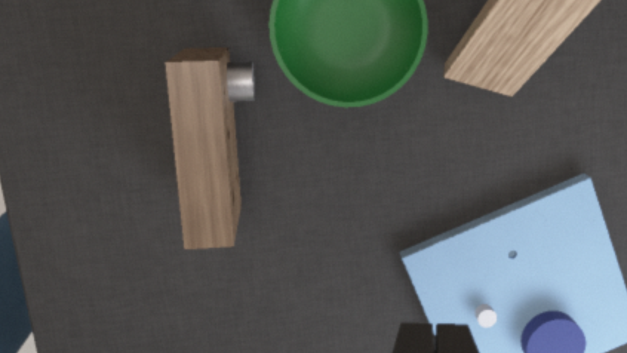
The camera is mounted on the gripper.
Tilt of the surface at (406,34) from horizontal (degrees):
45 degrees
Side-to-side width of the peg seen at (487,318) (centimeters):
1.3 cm
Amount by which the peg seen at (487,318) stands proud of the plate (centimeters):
0.9 cm
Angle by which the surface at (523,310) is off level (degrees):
0 degrees
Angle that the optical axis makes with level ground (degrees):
75 degrees
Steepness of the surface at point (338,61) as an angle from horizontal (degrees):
3 degrees
